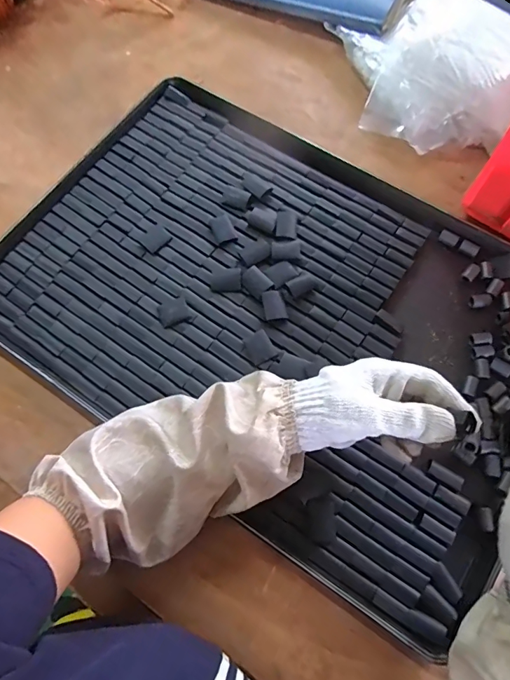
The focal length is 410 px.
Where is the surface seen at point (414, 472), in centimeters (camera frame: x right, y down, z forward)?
(14.8, 12.3, 37.3)

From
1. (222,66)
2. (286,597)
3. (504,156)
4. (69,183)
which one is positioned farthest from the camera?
(222,66)

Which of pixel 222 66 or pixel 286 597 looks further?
pixel 222 66

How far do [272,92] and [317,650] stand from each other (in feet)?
2.08

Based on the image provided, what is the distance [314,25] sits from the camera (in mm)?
586

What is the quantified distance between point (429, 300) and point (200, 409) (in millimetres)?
284

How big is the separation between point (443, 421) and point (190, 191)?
378 millimetres

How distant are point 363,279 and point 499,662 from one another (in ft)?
1.11

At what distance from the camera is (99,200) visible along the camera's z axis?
1.645 feet

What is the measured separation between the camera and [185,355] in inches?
16.85

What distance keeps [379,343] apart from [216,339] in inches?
6.63

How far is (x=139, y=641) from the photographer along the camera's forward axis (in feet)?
0.84

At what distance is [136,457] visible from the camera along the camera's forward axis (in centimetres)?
33.5

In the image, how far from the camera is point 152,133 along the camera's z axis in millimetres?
532

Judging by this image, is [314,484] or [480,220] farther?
[480,220]

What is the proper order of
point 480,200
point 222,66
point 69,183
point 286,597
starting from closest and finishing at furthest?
point 286,597 → point 480,200 → point 69,183 → point 222,66

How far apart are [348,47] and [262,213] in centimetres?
29.2

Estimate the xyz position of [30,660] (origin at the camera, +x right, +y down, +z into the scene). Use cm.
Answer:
(-11.4, 16.3, 20.9)

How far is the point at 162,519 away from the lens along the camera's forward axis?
13.32 inches

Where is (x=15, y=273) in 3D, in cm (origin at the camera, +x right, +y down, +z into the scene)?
(-26.2, -7.2, 46.8)

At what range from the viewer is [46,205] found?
1.624 ft

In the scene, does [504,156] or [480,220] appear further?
[480,220]

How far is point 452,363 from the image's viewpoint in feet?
1.36
